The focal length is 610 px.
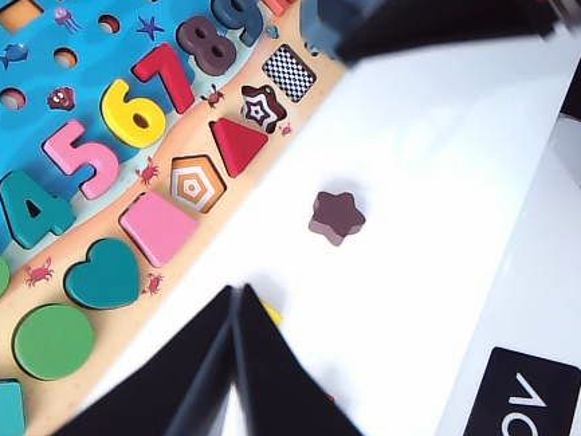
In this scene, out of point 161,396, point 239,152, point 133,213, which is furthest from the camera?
point 239,152

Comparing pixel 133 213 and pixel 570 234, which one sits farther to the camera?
pixel 570 234

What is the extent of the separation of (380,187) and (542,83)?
0.619 feet

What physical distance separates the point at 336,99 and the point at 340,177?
61mm

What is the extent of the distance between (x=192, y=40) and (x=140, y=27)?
0.031 meters

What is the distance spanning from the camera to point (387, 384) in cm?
34.7

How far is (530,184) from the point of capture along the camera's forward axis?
17.19 inches

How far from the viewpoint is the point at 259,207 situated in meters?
0.360

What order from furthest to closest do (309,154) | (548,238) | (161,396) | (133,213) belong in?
1. (548,238)
2. (309,154)
3. (133,213)
4. (161,396)

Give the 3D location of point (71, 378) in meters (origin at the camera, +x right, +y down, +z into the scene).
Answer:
(-0.101, 0.075, 0.282)

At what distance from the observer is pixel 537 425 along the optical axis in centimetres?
38.0

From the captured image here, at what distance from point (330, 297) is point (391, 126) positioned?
5.38 inches

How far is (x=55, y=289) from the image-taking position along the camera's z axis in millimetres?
289

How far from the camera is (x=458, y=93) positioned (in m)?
0.456

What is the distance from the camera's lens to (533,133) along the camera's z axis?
46.0 centimetres

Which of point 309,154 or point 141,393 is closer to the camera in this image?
point 141,393

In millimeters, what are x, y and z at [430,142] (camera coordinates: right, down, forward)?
(97, -52, 426)

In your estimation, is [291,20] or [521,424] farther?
[291,20]

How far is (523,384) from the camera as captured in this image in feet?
1.286

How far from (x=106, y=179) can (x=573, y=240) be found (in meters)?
0.344

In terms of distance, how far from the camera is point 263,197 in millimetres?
364

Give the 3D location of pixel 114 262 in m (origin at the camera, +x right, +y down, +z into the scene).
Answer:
(-0.089, 0.022, 0.305)

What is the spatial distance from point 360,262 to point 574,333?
0.552 ft
